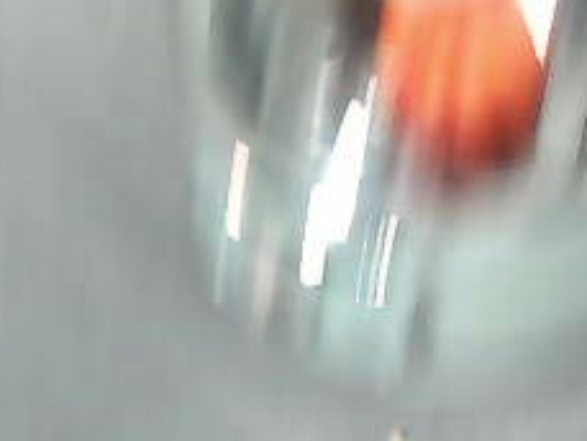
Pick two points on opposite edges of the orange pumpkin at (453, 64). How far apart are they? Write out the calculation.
Real size ≈ 7.1 cm
Opposite edges: (382, 79), (538, 47)
Size in pixels = √((538 − 382)² + (79 − 47)²) = 159 px
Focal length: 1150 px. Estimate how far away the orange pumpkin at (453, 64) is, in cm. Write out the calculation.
Depth = focal length × real size ÷ size in pixels = 1150 × 7.1 ÷ 159 = 51.4 cm
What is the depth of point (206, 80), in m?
0.465
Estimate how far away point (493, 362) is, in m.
0.497
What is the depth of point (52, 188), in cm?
61.2
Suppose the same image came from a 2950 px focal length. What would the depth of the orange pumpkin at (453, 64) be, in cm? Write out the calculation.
Depth = focal length × real size ÷ size in pixels = 2950 × 7.1 ÷ 159 = 131.7 cm
